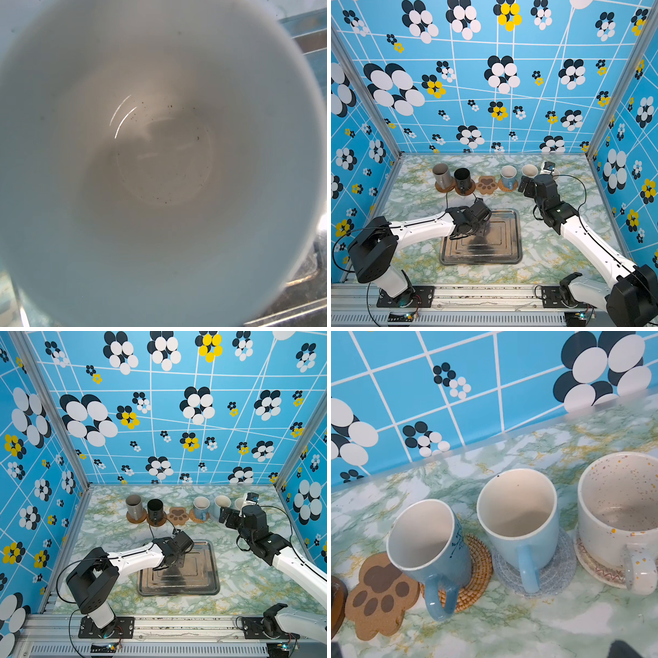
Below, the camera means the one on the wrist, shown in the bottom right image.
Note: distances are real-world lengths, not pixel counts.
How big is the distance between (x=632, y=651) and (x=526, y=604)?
0.853 feet

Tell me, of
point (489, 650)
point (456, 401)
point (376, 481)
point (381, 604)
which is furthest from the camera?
point (376, 481)

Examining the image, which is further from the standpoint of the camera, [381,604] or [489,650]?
[381,604]

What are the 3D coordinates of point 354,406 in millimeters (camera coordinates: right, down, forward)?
(-253, -150, 472)

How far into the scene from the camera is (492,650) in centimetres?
30.6

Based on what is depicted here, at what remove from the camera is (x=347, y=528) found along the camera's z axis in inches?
18.91

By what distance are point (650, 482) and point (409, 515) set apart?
26.5cm

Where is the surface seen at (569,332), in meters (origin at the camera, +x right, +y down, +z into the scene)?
(0.112, -0.232, 0.429)

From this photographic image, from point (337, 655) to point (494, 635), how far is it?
0.261 meters

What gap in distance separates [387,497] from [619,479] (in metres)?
0.386

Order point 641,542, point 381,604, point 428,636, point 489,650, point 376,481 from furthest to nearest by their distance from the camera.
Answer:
point 376,481 > point 381,604 > point 428,636 > point 489,650 > point 641,542

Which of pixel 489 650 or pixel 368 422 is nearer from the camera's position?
pixel 489 650

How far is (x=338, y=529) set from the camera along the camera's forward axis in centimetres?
48.5

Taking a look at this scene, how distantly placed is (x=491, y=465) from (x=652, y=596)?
28.9 cm

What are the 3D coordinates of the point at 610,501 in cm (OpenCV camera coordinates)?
(13.9, 0.8, 34.3)

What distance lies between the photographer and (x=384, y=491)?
1.674ft

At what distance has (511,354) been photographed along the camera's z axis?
44.4 cm

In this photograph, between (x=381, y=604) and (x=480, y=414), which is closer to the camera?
(x=381, y=604)

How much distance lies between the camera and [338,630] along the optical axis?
0.369 metres

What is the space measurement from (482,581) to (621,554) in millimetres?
169

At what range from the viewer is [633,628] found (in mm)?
288

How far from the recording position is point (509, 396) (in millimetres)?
494

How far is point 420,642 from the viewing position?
331mm
